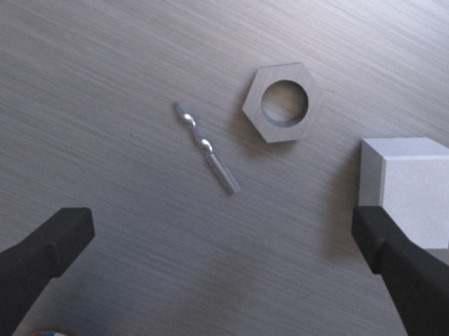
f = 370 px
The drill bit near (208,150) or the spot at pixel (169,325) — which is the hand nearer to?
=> drill bit near (208,150)
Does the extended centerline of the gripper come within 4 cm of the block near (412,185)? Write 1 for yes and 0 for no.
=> 0
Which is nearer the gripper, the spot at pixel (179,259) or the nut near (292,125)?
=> nut near (292,125)
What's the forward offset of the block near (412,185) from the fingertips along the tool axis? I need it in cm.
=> 4.9
